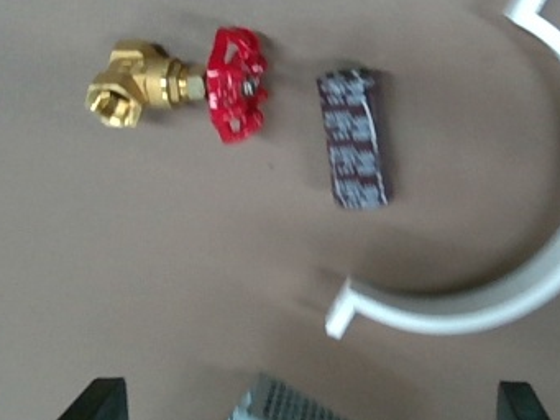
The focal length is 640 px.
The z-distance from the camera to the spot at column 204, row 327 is 0.356 meters.
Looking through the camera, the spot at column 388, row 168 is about 0.311 meters away.
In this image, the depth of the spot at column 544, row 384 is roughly 0.340 meters.
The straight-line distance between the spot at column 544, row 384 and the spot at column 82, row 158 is 0.272 meters.
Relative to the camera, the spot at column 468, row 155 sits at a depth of 0.304 meters.
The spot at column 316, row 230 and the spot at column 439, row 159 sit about 0.072 meters from each other.
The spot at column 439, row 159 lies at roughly 0.306 meters from the camera.
